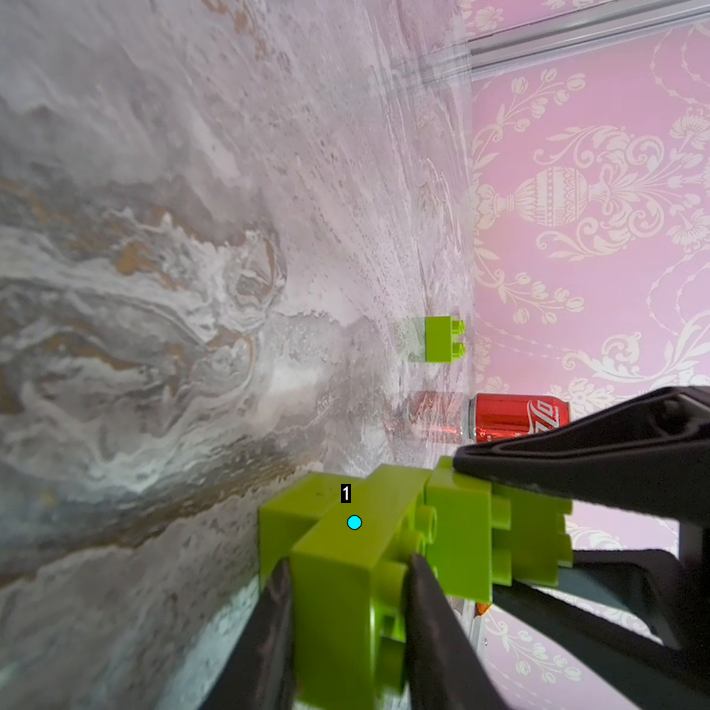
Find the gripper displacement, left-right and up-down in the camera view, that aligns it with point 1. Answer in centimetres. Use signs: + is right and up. (0.0, 0.8)
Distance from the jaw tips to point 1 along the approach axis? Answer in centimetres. 0.7
